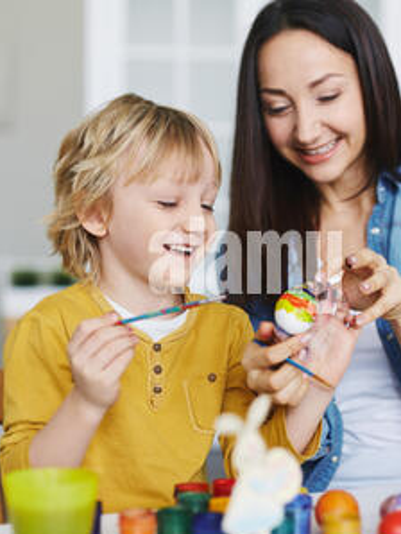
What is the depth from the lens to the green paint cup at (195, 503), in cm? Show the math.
Opposite edges: (177, 503), (208, 503)
True span parallel to the image plane ≈ 2.8 cm
Apparent span = 208 − 177 = 31 px
Focal length ≈ 790 px
Distance from the camera = focal length × true span ÷ apparent span = 790 × 2.8 ÷ 31 = 71.4 cm
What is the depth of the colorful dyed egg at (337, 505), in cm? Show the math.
Opposite edges: (314, 507), (359, 507)
True span parallel to the image plane ≈ 4.1 cm
Apparent span = 359 − 314 = 45 px
Distance from the camera = focal length × true span ÷ apparent span = 790 × 4.1 ÷ 45 = 72.0 cm
